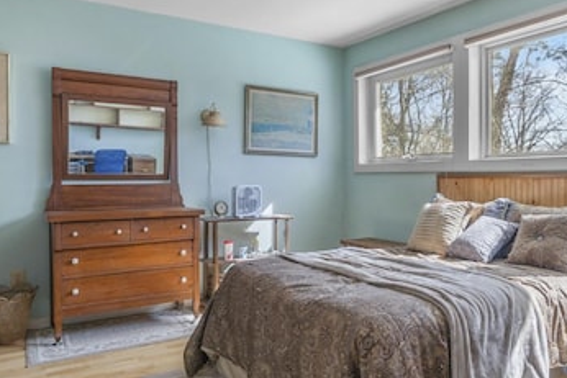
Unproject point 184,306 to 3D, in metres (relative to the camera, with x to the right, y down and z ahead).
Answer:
(-0.85, 1.03, 4.30)

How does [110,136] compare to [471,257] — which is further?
[110,136]

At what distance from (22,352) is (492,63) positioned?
12.9 feet

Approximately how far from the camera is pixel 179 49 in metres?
4.25

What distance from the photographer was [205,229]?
4.35 meters

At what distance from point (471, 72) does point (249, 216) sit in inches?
87.1

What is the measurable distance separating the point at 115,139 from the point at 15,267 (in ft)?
3.91

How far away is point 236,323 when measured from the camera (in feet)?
8.04

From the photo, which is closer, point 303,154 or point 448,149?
point 448,149

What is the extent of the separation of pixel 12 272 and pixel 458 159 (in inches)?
138

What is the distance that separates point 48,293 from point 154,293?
0.85 m

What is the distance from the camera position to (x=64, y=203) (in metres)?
3.85

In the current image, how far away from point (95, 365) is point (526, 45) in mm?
3623

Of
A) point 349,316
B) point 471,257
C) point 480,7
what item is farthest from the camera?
point 480,7

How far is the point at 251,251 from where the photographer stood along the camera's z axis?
4.50 m

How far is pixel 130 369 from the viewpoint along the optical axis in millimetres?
2935

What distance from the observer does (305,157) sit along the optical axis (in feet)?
16.0

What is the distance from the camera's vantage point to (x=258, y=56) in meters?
4.61

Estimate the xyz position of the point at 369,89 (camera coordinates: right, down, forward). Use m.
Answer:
(0.90, -1.04, 4.89)

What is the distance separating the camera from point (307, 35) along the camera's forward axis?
15.3 ft

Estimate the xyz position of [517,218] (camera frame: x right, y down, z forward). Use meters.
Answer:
(1.53, 0.19, 3.02)

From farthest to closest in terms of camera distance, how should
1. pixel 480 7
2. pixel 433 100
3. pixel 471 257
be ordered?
pixel 433 100 → pixel 480 7 → pixel 471 257
